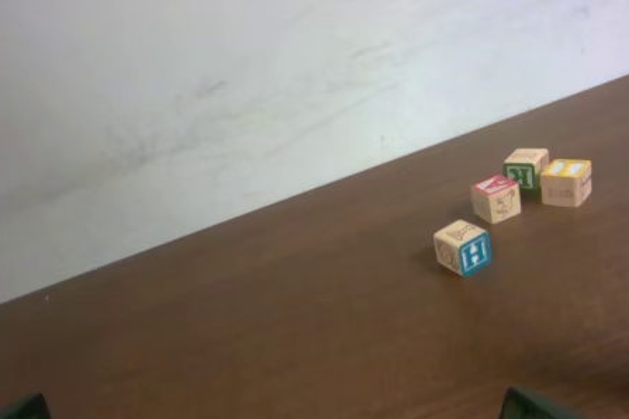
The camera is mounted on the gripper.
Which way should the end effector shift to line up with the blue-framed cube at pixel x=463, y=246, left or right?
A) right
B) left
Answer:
A
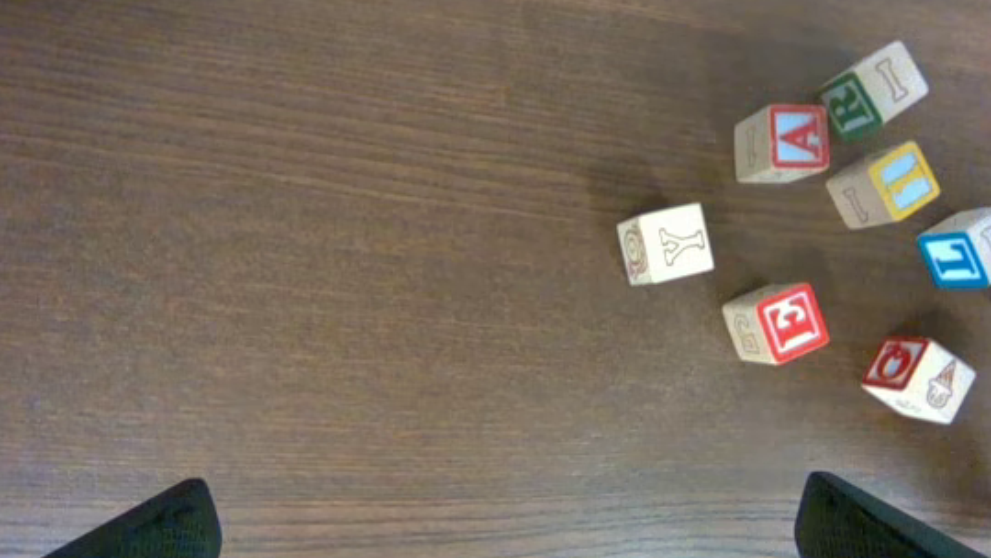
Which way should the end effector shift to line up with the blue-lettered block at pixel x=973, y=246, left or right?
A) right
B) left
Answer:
A
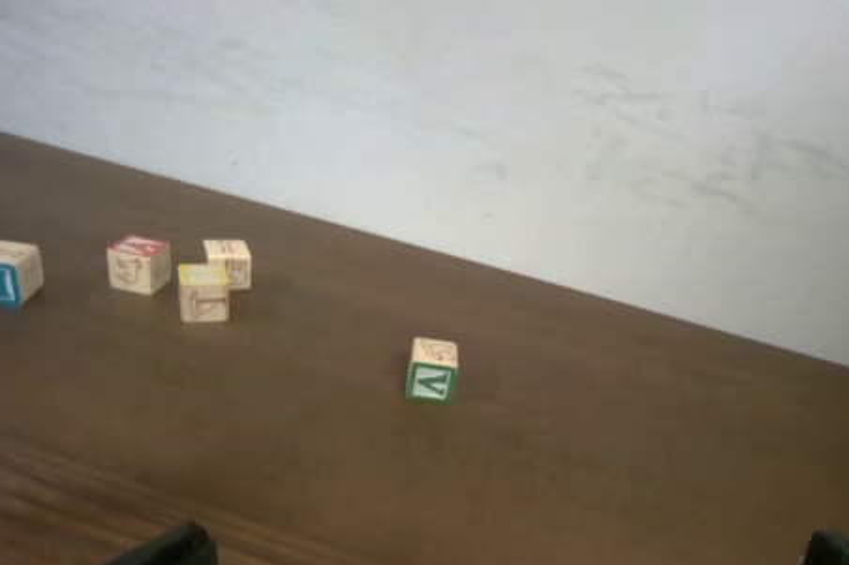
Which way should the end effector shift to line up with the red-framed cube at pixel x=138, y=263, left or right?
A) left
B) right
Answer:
A
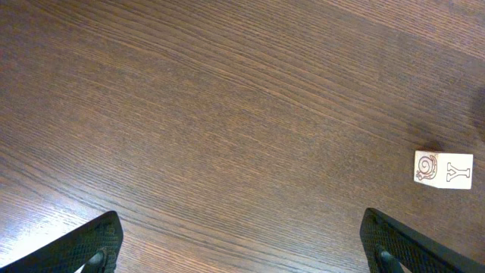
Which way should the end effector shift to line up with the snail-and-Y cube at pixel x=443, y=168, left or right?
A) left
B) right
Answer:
B
